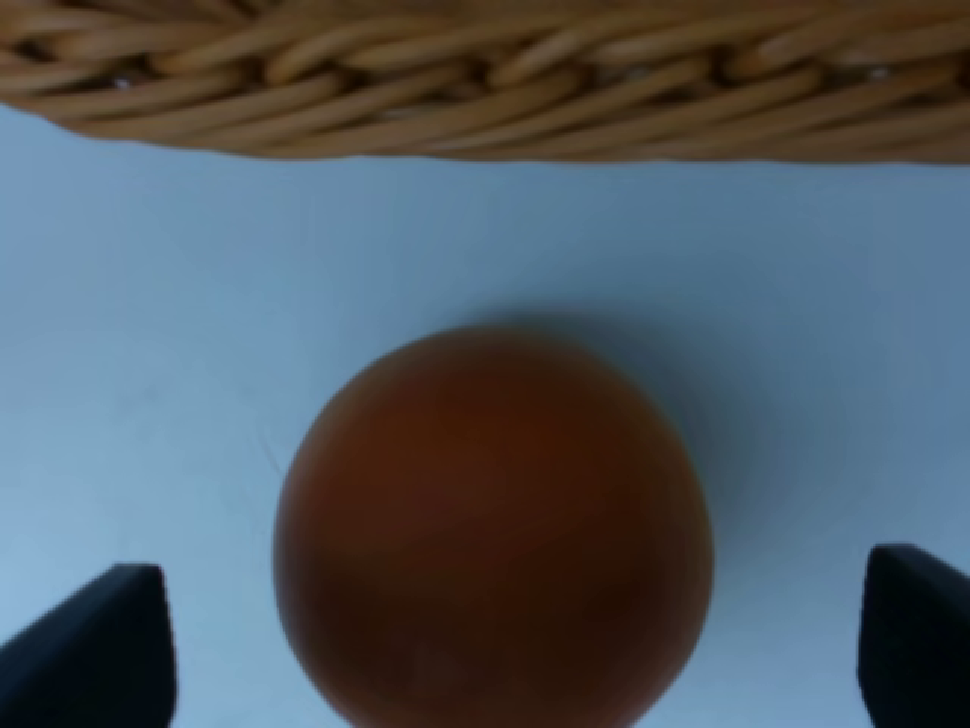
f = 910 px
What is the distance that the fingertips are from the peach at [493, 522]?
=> 1.1 cm
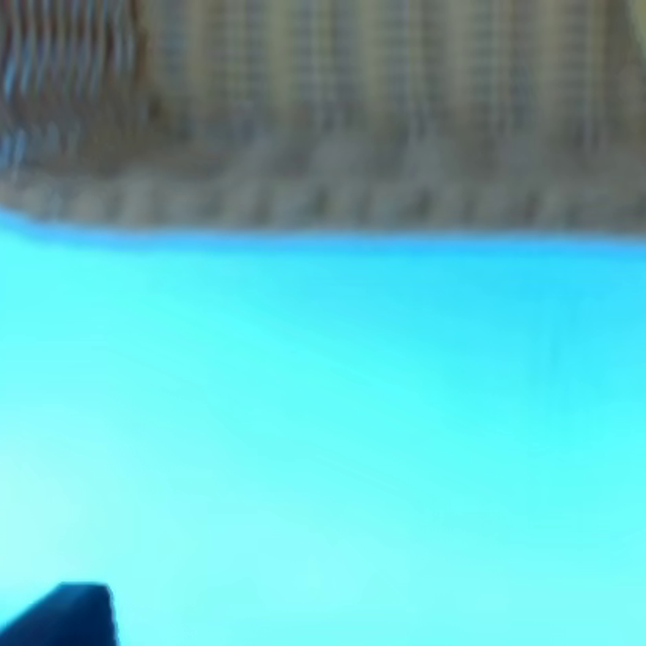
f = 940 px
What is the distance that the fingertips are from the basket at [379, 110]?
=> 18.7 cm
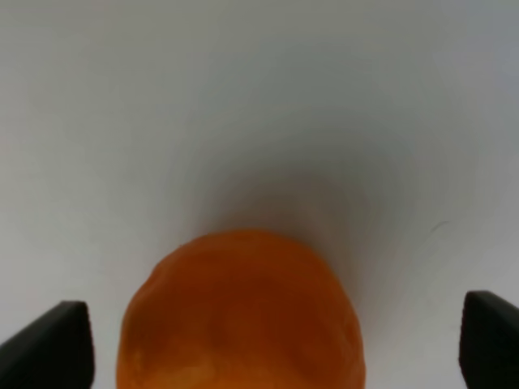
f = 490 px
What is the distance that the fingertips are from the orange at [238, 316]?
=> 1.0 cm
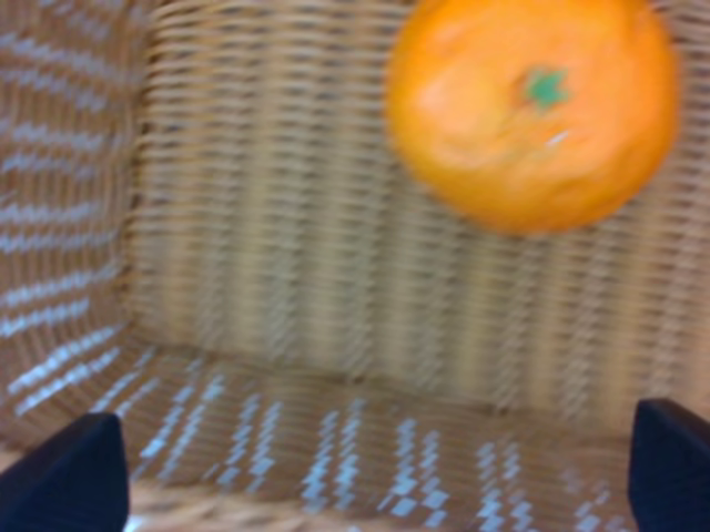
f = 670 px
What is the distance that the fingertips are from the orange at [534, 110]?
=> 8.3 cm
